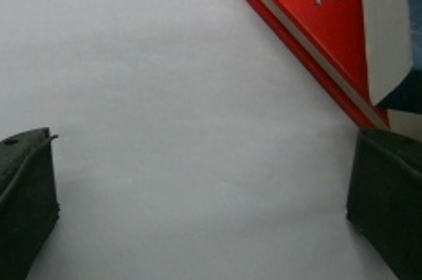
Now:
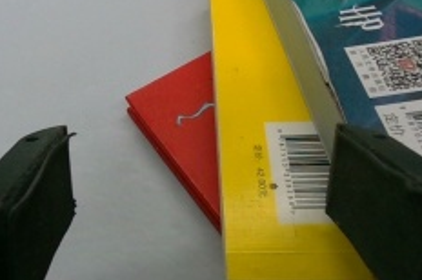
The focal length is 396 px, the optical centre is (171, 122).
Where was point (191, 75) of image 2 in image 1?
out of view
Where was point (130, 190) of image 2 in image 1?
[249, 77]
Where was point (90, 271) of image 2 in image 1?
[207, 163]
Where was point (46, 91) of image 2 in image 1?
out of view
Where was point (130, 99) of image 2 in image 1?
out of view
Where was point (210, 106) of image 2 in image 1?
out of view
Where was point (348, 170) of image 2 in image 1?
on the gripper
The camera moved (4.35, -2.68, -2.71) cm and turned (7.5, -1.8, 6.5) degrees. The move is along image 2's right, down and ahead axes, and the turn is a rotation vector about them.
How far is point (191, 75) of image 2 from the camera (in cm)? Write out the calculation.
In image 1: out of view, so can't triangulate
Depth by eye ≈ 16.7 cm
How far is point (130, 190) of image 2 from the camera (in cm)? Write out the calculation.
In image 1: (249, 77)
Lens distortion: small
Corrected for the turn = (249, 77) rotated by (-7.5, 1.8, -6.5) degrees = (259, 120)
Parallax in x = 259 - 130 = 129 px
Pixels from centre = 259 - 171 = 88 px
Depth = (focal length · move right - pixels from centre · move ahead) / parallax = (396 · 4.35 - 88 · (-2.71)) / 129 = (1722.6 - (-238.48)) / 129 = 1961.08 / 129 = 15.2 cm
